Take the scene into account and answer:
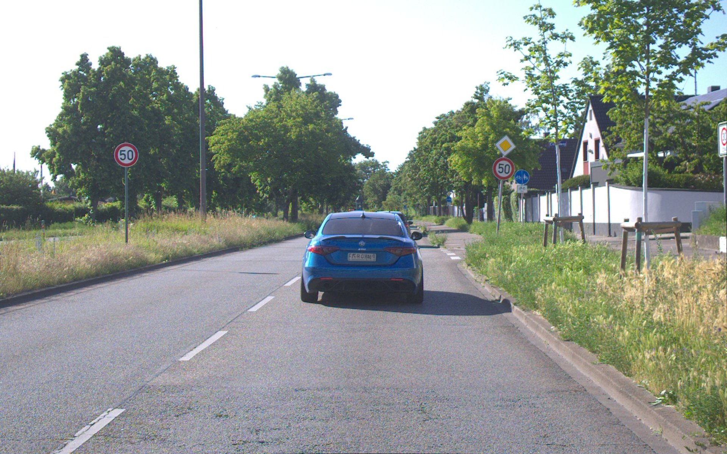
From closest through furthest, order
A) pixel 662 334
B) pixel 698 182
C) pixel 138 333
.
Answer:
1. pixel 662 334
2. pixel 138 333
3. pixel 698 182

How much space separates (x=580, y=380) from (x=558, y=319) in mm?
3508

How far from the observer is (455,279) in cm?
2664

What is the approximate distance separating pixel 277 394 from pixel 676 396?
10.6 feet

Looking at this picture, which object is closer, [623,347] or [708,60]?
[623,347]

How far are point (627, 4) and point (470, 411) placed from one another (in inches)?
357

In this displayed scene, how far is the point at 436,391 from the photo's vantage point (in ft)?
35.3

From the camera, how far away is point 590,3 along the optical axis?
16.7 m

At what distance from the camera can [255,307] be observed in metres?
19.2

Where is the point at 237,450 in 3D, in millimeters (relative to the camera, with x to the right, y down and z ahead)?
(-780, 1425, 8172)

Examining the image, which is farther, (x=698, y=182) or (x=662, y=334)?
(x=698, y=182)

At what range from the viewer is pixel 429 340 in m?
14.9

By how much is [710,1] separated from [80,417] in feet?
36.4

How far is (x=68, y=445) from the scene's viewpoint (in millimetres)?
8216

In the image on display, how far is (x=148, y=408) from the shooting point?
32.1 feet

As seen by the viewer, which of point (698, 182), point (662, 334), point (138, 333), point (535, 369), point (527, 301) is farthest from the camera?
point (698, 182)

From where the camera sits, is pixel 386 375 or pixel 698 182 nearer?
pixel 386 375

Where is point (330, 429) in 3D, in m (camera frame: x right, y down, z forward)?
(-0.21, 1.41, 8.85)

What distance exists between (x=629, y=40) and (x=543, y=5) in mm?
8071

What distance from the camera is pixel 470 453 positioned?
8107mm

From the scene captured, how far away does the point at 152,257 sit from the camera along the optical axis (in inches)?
1209

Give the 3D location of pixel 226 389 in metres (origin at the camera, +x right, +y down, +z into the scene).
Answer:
(-1.11, 1.37, 10.69)

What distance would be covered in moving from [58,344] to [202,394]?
4141 mm
